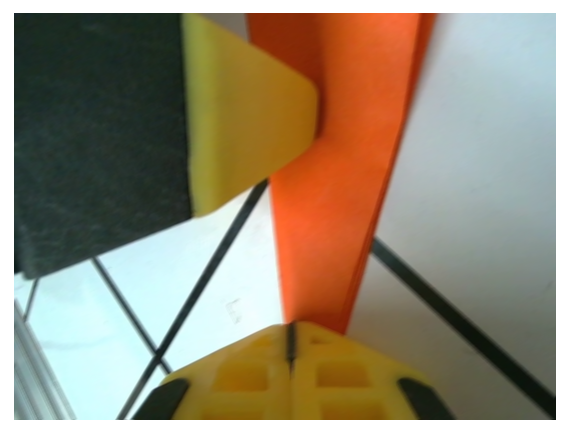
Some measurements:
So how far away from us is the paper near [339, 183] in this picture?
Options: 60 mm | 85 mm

85 mm

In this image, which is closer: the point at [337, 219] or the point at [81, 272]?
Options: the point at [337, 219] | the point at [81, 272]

the point at [337, 219]

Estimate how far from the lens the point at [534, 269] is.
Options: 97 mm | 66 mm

66 mm

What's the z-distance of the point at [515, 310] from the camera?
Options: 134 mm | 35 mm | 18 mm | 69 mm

69 mm

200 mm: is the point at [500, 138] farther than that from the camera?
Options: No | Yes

No

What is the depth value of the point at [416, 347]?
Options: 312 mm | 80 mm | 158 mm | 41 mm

80 mm

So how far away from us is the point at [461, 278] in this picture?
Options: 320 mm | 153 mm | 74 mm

74 mm

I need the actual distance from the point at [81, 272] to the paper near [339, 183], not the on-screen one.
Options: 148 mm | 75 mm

148 mm

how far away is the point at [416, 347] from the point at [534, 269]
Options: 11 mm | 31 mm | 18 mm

31 mm

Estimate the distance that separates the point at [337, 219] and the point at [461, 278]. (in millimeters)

32 mm

